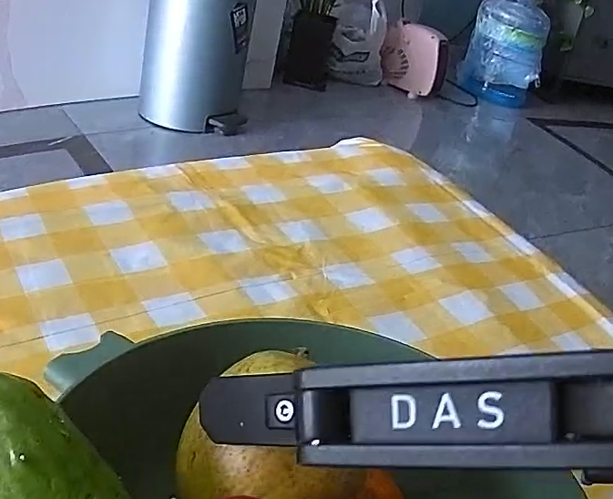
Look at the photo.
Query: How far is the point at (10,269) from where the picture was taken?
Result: 38.6 centimeters
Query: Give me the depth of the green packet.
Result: Not in view
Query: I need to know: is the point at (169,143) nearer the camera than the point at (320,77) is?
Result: Yes
